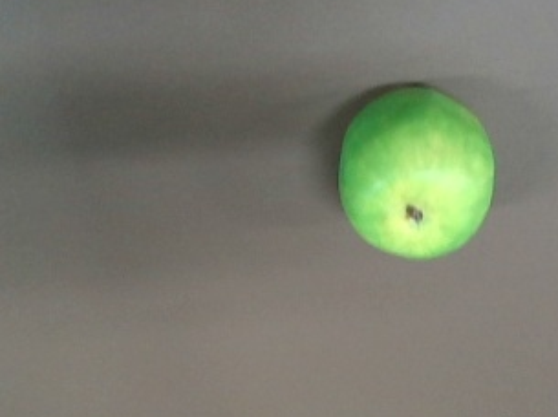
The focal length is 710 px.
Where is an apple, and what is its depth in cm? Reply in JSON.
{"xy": [416, 183], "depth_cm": 32.8}
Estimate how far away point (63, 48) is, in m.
0.36
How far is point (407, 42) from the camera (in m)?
0.36
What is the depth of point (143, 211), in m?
0.41
